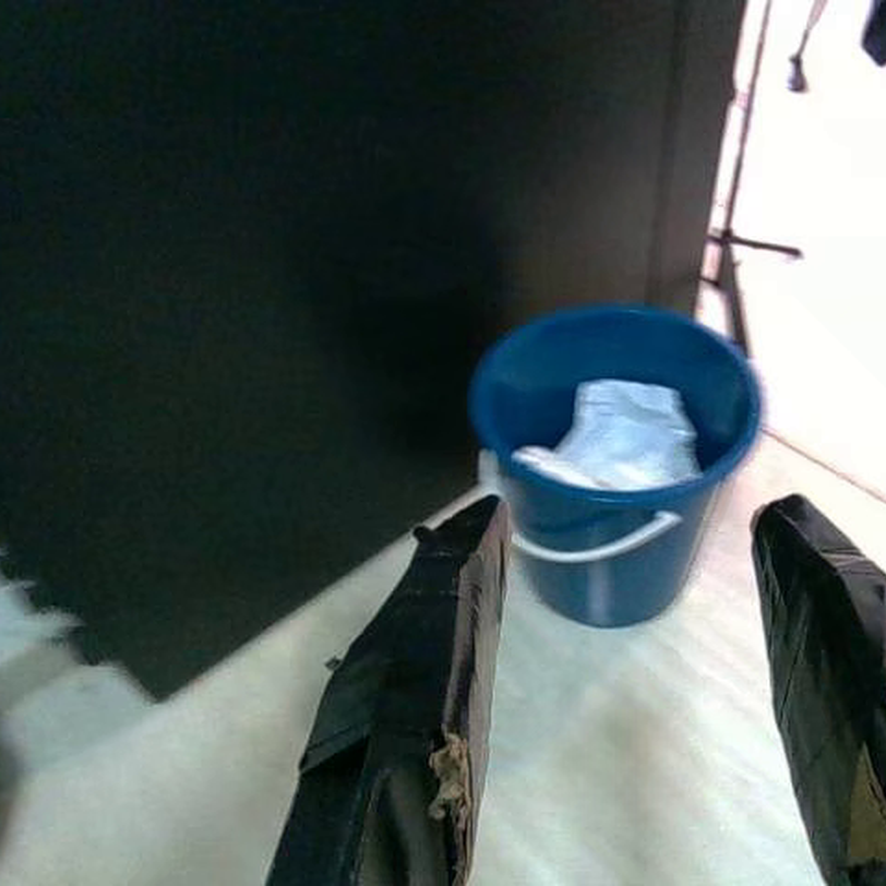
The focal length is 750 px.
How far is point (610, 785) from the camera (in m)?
0.739
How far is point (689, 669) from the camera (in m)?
0.831
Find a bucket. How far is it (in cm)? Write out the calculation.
Pixel: (606, 552)
Endpoints: (471, 392), (709, 507)
Apparent span = √((709 - 471)² + (507 - 392)²) = 264 px
Real span ≈ 25.1 cm
Depth = focal length × real span / apparent span = 750 × 25.1 / 264 = 71.3 cm
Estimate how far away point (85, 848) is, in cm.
70.5
